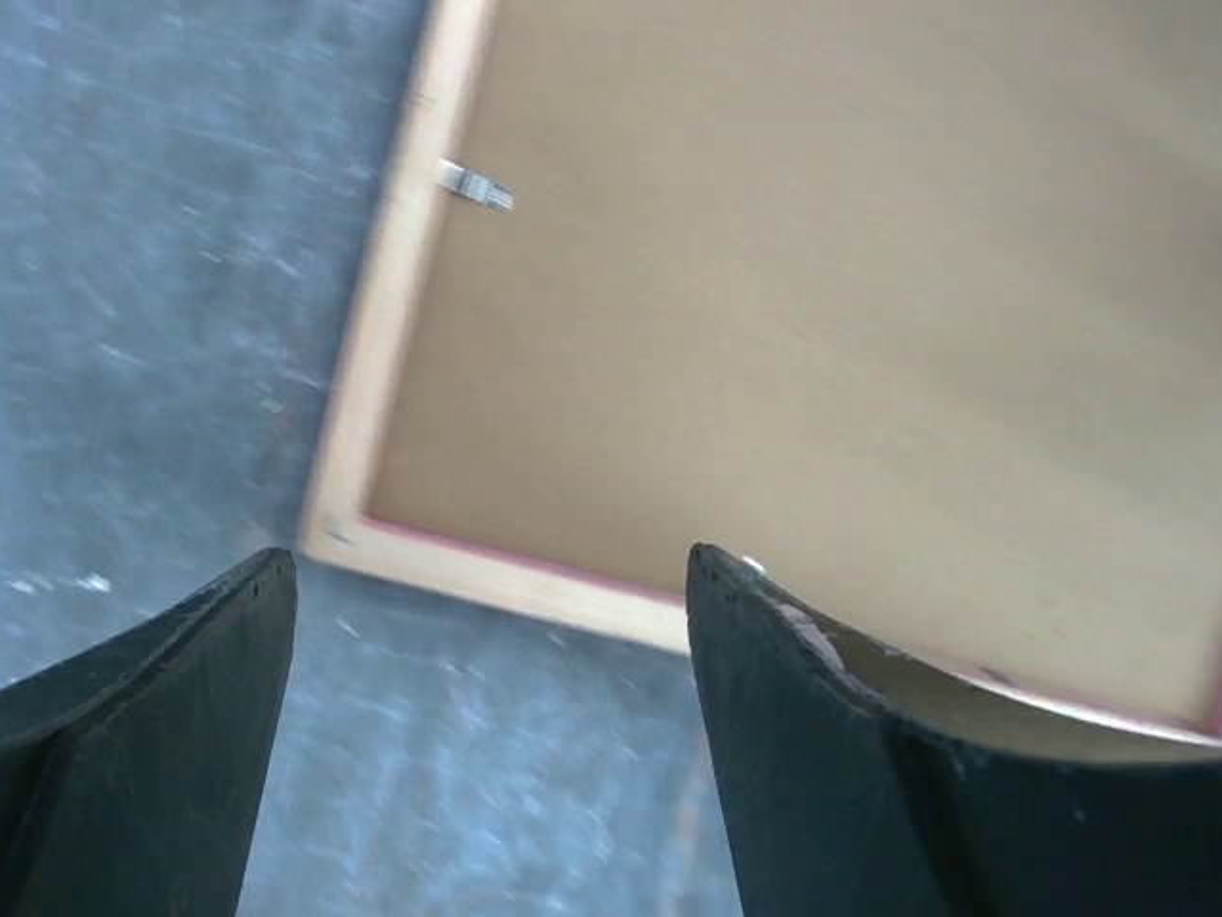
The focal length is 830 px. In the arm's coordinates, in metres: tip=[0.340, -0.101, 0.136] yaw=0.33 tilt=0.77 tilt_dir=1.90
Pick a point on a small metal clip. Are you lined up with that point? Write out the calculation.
Small metal clip: at (464, 182)
Where the gripper would land if lowered straight down: (491, 474)
Offset right in the image ≈ -0.007 m
Offset up in the image ≈ 0.093 m
Image right, in the arm's axes = (cos(yaw), sin(yaw)) = (cos(0.33), sin(0.33)) = (0.946, 0.324)
Image up, in the arm's axes = (-sin(yaw), cos(yaw)) = (-0.324, 0.946)
Move = offset right × image right + offset up × image up = -0.007 × (0.946, 0.324) + 0.093 × (-0.324, 0.946) = (-0.037, 0.086) m
Goal = tip + move = (0.340, -0.101) + (-0.037, 0.086) = (0.303, -0.015) m
Length of the move = √((-0.037)² + 0.086²) = 0.094 m
Lined up (within 0.02 m)? 0.094 ≥ 0.02, so no
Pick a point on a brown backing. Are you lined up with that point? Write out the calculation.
Brown backing: at (858, 329)
Where the gripper would land if lowered straight down: (491, 474)
Offset right in the image ≈ 0.123 m
Offset up in the image ≈ 0.047 m
Image right, in the arm's axes = (cos(yaw), sin(yaw)) = (cos(0.33), sin(0.33)) = (0.946, 0.324)
Image up, in the arm's axes = (-sin(yaw), cos(yaw)) = (-0.324, 0.946)
Move = offset right × image right + offset up × image up = 0.123 × (0.946, 0.324) + 0.047 × (-0.324, 0.946) = (0.101, 0.084) m
Goal = tip + move = (0.340, -0.101) + (0.101, 0.084) = (0.441, -0.017) m
Length of the move = √(0.101² + 0.084²) = 0.131 m
Lined up (within 0.02 m)? 0.131 ≥ 0.02, so no
